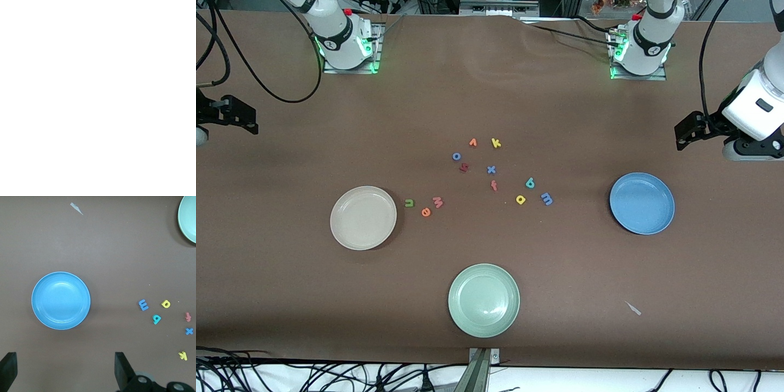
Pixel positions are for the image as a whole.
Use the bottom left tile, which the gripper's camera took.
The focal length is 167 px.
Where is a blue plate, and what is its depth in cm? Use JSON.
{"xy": [61, 301], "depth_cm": 57.9}
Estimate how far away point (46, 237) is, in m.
0.559
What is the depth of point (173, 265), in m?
0.568
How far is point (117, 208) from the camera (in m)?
0.547
